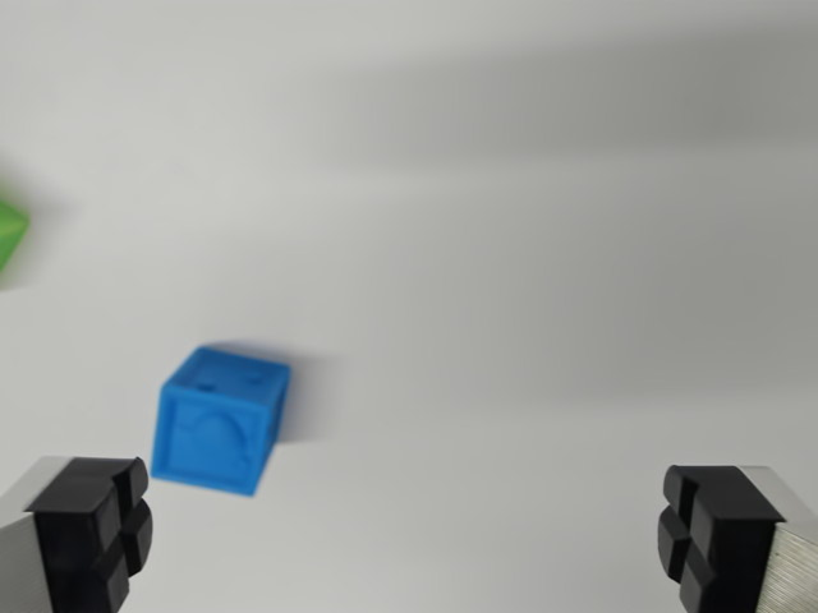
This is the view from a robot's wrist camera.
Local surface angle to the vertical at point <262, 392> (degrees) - 1°
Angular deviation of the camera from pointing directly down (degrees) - 18°
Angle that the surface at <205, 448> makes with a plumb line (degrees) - 89°
